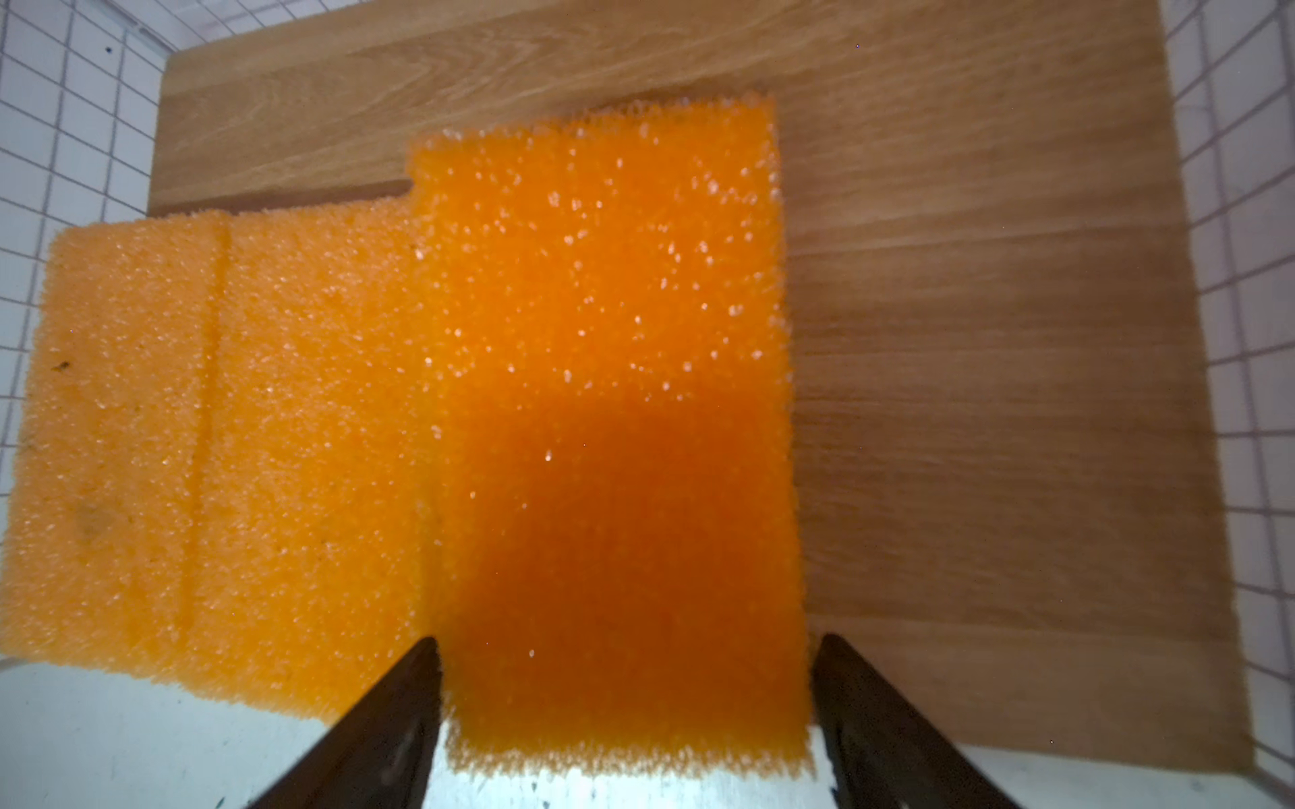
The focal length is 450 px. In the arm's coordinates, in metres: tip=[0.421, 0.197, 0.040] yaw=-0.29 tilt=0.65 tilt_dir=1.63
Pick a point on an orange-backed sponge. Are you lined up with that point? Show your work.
Orange-backed sponge: at (96, 594)
Going straight down, the gripper lands at: (616, 661)
Error right in the image ≈ -0.140 m
Error up in the image ≈ 0.006 m
Image right, in the arm's axes = (cos(yaw), sin(yaw)) = (cos(-0.29), sin(-0.29)) = (0.958, -0.286)
Image up, in the arm's axes = (-sin(yaw), cos(yaw)) = (0.286, 0.958)
Move = error right × image right + error up × image up = -0.140 × (0.958, -0.286) + 0.006 × (0.286, 0.958) = (-0.132, 0.046) m
New position = tip + move = (0.421, 0.197) + (-0.132, 0.046) = (0.289, 0.243) m
Length of the move = √((-0.132)² + 0.046²) = 0.140 m
Lined up (within 0.02 m)? 0.140 ≥ 0.02, so no
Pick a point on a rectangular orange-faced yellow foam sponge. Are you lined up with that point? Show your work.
Rectangular orange-faced yellow foam sponge: at (600, 228)
Going straight down, the gripper lands at: (616, 661)
Error right in the image ≈ 0.002 m
Error up in the image ≈ 0.080 m
Image right, in the arm's axes = (cos(yaw), sin(yaw)) = (cos(-0.29), sin(-0.29)) = (0.958, -0.286)
Image up, in the arm's axes = (-sin(yaw), cos(yaw)) = (0.286, 0.958)
Move = error right × image right + error up × image up = 0.002 × (0.958, -0.286) + 0.080 × (0.286, 0.958) = (0.025, 0.076) m
New position = tip + move = (0.421, 0.197) + (0.025, 0.076) = (0.446, 0.273) m
Length of the move = √(0.025² + 0.076²) = 0.080 m
Lined up (within 0.02 m)? 0.080 ≥ 0.02, so no
